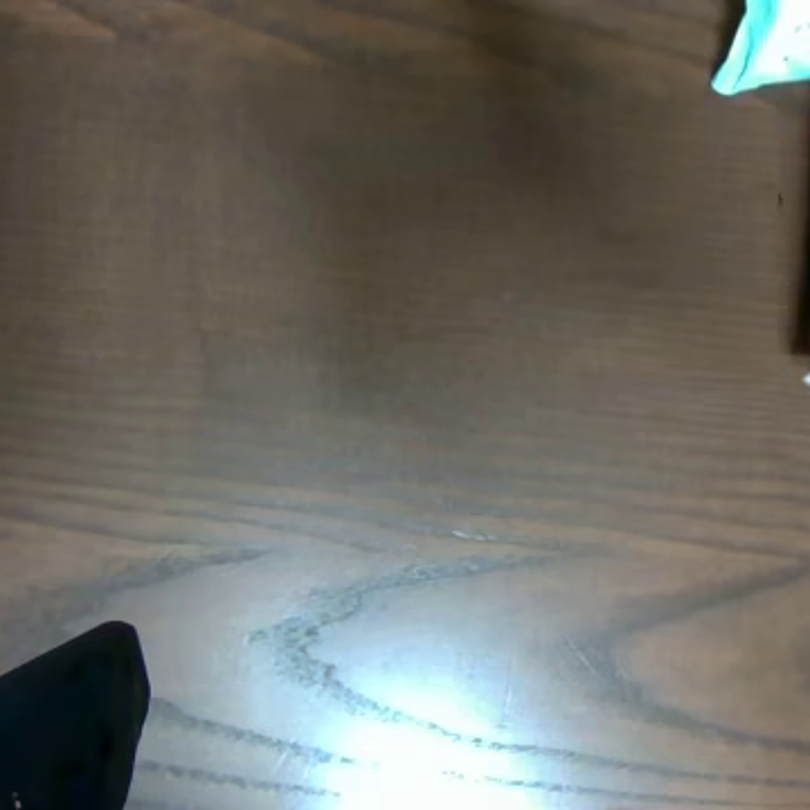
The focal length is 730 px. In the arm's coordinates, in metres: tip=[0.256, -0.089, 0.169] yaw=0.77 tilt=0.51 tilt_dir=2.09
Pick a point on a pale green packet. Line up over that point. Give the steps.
Pale green packet: pixel (799, 34)
Where the gripper would land: (421, 512)
Offset right in the picture ≈ 0.145 m
Offset up in the picture ≈ 0.190 m
Picture right, in the arm's axes = (cos(yaw), sin(yaw)) = (cos(0.77), sin(0.77)) = (0.718, 0.696)
Picture up, in the arm's axes = (-sin(yaw), cos(yaw)) = (-0.696, 0.718)
Move = offset right × picture right + offset up × picture up = 0.145 × (0.718, 0.696) + 0.190 × (-0.696, 0.718) = (-0.028, 0.237) m
Goal = tip + move = (0.256, -0.089) + (-0.028, 0.237) = (0.228, 0.148) m
Distance to move = √((-0.028)² + 0.237²) = 0.239 m
Lined up already (within 0.02 m)? 0.239 ≥ 0.02, so no
